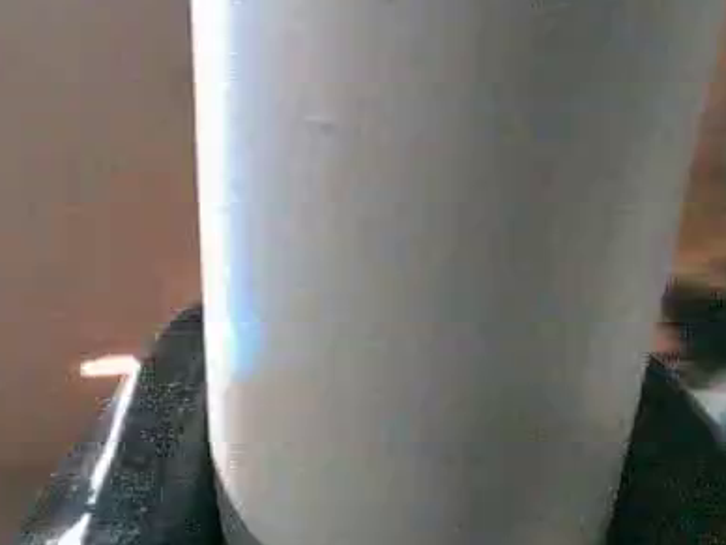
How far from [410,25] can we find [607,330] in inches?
1.10

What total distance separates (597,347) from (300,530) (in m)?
0.03

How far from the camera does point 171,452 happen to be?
64mm

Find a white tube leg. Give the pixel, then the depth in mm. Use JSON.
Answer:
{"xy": [461, 190], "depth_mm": 50}

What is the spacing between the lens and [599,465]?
0.07 m

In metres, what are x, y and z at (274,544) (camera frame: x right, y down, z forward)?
(-0.008, 0.024, 0.065)

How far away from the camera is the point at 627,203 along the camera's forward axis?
0.05m

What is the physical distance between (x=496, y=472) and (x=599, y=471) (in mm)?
12

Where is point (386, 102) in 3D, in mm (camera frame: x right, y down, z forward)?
(1, -11, 48)

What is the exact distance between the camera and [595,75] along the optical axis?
0.159ft

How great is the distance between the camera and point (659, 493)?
0.07m

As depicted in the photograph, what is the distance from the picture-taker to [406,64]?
0.155ft

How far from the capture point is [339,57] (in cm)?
4.8

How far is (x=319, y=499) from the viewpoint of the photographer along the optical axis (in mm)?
61
